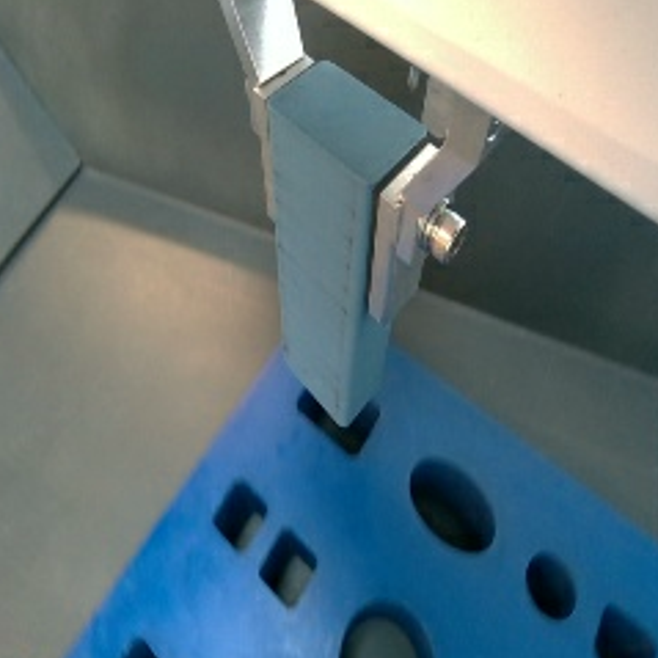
the surface at x=367, y=587 range from camera	205 millimeters
the surface at x=117, y=152 or the surface at x=507, y=306 nearer camera	the surface at x=507, y=306
measured distance the surface at x=411, y=452 to the surface at x=317, y=430	52 millimeters
range to the surface at x=323, y=590	204 millimeters
